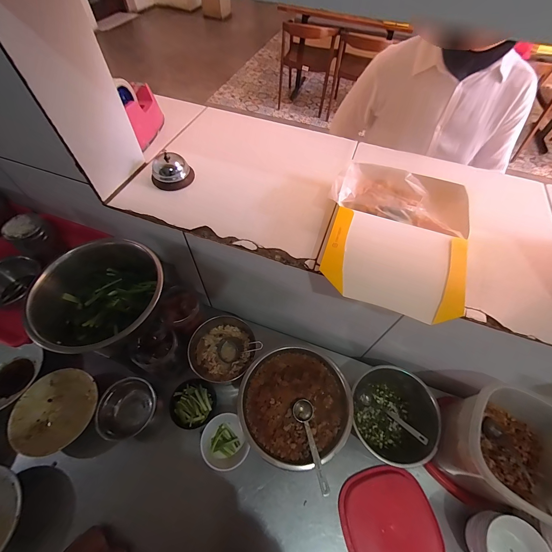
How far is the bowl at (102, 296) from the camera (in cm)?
48.7
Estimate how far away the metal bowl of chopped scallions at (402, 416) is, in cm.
55.0
